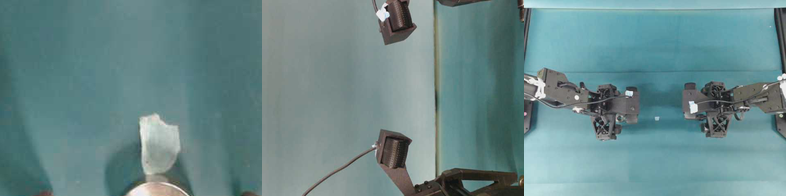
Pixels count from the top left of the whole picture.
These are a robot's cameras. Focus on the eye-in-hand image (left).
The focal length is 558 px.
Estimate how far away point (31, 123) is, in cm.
14.8
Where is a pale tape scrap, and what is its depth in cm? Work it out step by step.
Pixel: (158, 143)
Edges: (158, 114), (162, 174)
Span in the image = √((162 − 158)² + (174 − 114)²) = 60 px
Real span ≈ 1.6 cm
Distance from the camera = focal length × real span ÷ span in the image = 558 × 1.6 ÷ 60 = 14.9 cm
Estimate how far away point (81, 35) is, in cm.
14.2
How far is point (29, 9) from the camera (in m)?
0.140
